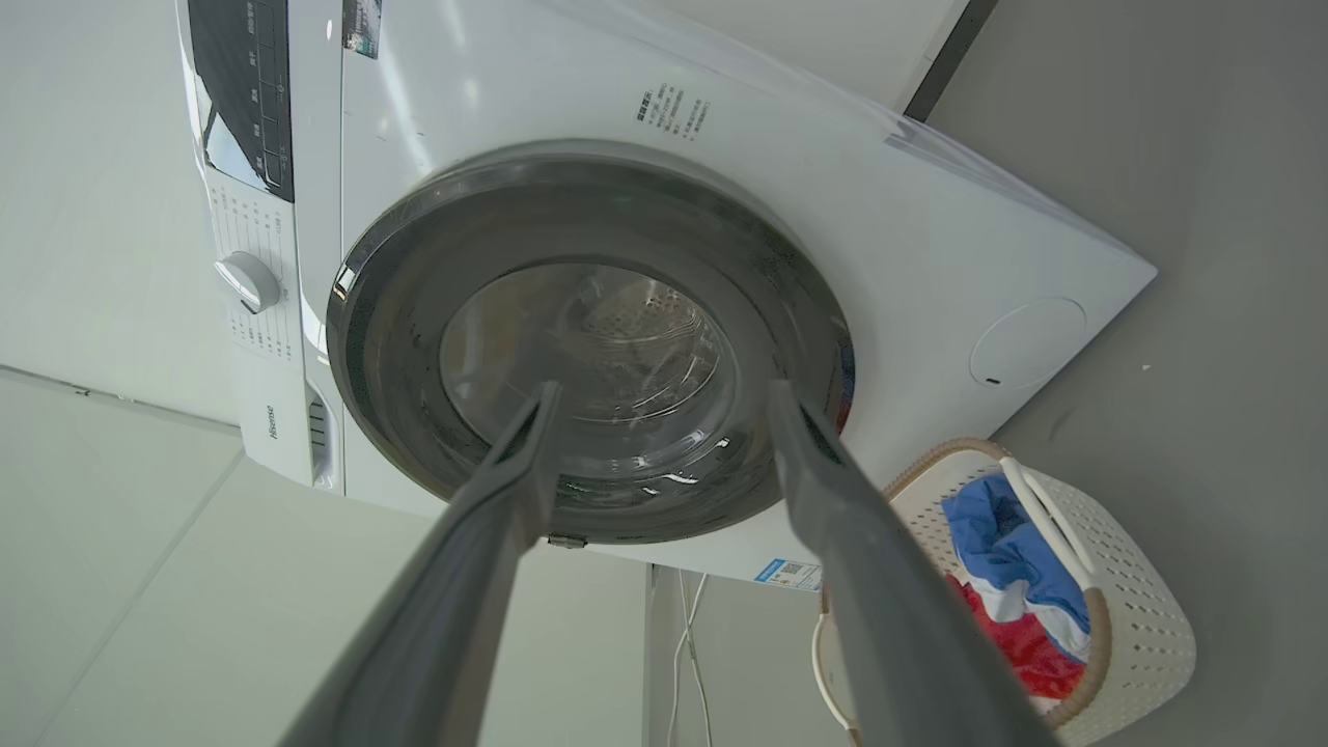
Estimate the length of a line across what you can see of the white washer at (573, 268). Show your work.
Actual span ≈ 81.3 cm
Endpoints: (208, 192), (1058, 369)
Span in pixels = sqrt((1058 - 208)^2 + (369 - 192)^2) = 868 px
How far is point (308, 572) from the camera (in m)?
1.085
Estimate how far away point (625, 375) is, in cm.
56.6
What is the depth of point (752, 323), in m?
0.436
